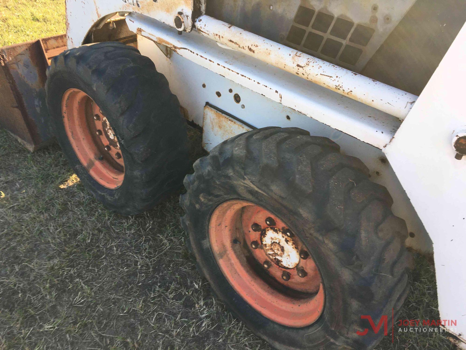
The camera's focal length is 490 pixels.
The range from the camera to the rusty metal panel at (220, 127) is 6.6 ft.
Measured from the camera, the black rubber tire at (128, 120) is 5.8 ft away.
